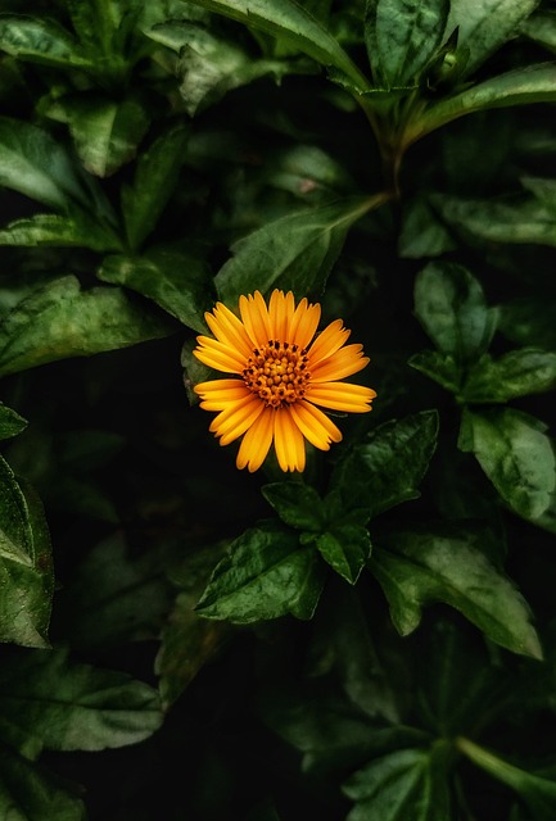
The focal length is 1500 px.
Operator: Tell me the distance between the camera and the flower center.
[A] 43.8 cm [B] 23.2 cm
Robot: B
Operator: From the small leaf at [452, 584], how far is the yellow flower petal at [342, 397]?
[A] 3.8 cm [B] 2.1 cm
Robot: A
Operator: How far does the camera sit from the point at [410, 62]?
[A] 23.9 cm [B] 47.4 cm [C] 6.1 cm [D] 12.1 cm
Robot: A
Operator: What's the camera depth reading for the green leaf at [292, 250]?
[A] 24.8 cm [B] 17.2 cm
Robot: A
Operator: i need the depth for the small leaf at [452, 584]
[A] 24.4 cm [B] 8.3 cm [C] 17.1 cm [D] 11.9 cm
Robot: A
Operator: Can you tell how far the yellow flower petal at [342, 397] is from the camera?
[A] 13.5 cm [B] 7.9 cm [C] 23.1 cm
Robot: C
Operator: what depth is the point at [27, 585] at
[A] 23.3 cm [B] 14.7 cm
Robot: A
